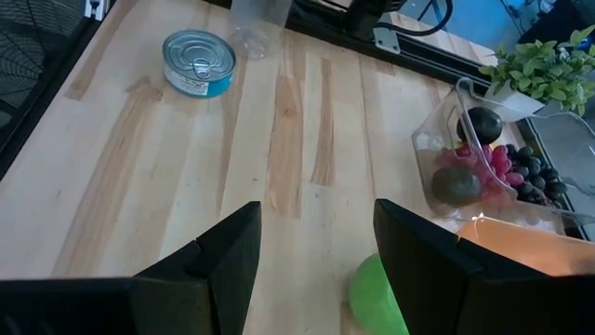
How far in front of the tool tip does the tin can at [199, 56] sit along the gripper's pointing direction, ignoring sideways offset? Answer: around 11.4 inches
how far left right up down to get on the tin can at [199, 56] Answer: 5.0 inches left and 2.0 inches up
